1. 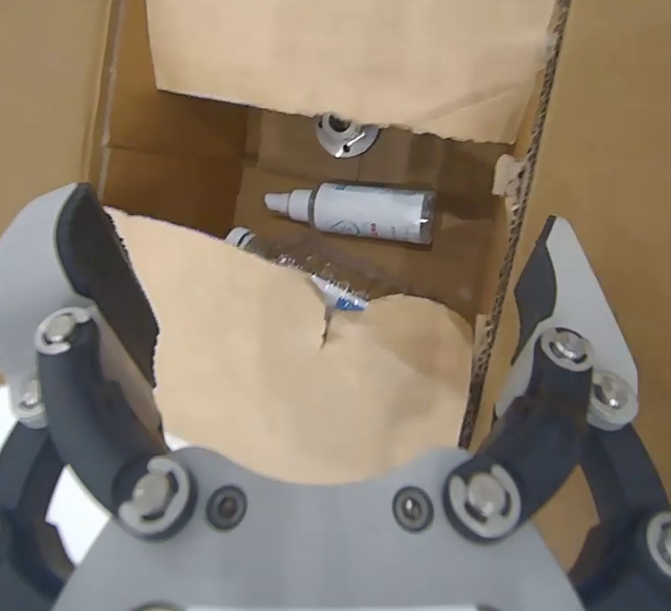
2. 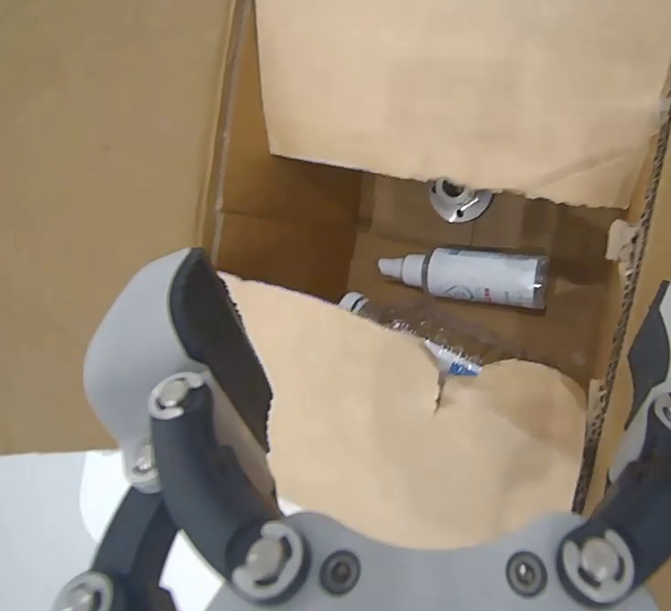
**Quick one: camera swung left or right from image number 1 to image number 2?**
Left.

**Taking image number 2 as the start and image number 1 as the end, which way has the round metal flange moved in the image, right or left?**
Left.

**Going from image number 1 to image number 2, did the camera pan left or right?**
Left.

